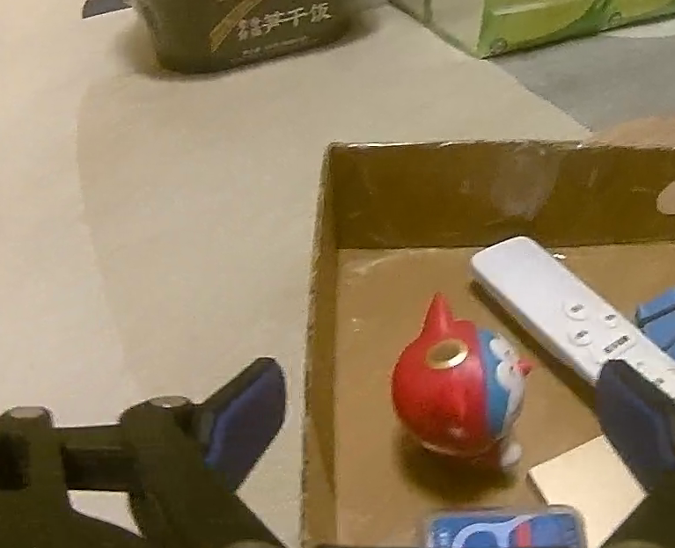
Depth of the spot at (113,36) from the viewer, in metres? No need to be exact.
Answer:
0.54 m
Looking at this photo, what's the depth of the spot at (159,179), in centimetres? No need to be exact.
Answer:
39 cm
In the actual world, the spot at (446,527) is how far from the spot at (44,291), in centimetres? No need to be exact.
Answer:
24 cm
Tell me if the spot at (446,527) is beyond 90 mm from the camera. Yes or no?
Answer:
Yes
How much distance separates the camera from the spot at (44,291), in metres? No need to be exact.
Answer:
0.33 m
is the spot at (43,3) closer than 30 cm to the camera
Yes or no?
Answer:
No
